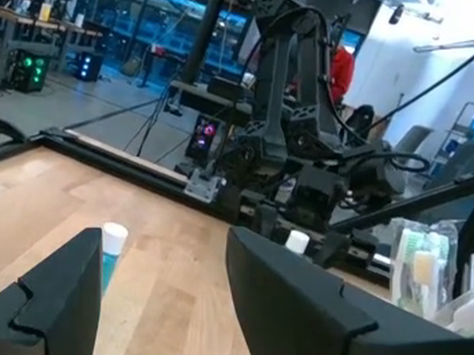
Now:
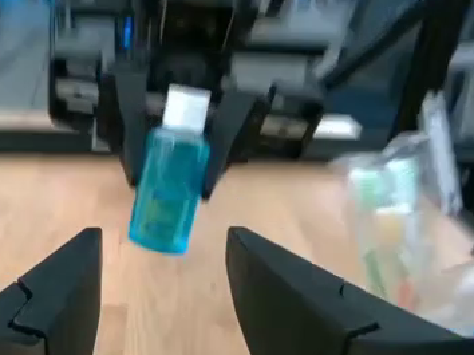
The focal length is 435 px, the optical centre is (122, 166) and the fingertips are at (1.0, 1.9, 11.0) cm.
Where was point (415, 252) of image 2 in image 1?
[434, 292]
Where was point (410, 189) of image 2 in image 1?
[444, 251]
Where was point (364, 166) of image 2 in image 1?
[413, 229]
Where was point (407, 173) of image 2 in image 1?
[445, 242]
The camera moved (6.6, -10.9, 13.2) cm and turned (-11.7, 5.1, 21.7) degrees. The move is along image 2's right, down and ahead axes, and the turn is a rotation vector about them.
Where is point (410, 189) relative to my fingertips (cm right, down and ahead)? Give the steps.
Match in image 1: (444, 251)
Lens distortion: small
With the camera's turn undone = (444, 251) rotated by (11.7, -5.1, -21.7) degrees = (383, 50)
Parallax in y = 50 - 189 = -139 px
Pixels from centre = 50 - 166 = -116 px
Depth = (focal length * move down - pixels from centre * move ahead) / parallax = (435 * (-10.9) - (-116) * 13.2) / (-139) = (-4741.5 - (-1531.2)) / (-139) = -3210.3 / (-139) = 23.1 cm
Right of the camera: about 15.5 cm
Down from the camera: about 1.3 cm
From the fingertips = (right, down, depth) - fingertips = (15.5, 1.3, 23.1) - (1.0, 1.9, 11.0) = (14.5, -0.6, 12.1) cm
Would the fingertips close on that exact spot? no
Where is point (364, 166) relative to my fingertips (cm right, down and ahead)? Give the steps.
Match in image 1: (413, 229)
Lens distortion: small
With the camera's turn undone = (413, 229) rotated by (11.7, -5.1, -21.7) degrees = (351, 40)
Parallax in y = 40 - 166 = -126 px
Pixels from centre = 40 - 166 = -126 px
Depth = (focal length * move down - pixels from centre * move ahead) / parallax = (435 * (-10.9) - (-126) * 13.2) / (-126) = (-4741.5 - (-1663.2)) / (-126) = -3078.3 / (-126) = 24.4 cm
Right of the camera = (x - centre x) * depth / focal length = (364 - 122) * 24.4 / 435 = 13.6 cm
Down from the camera = (y - centre y) * depth / focal length = (166 - 166) * 24.4 / 435 = 0.0 cm
From the fingertips = (right, down, depth) - fingertips = (13.6, 0.0, 24.4) - (1.0, 1.9, 11.0) = (12.6, -1.9, 13.4) cm
Would the fingertips close on that exact spot? no
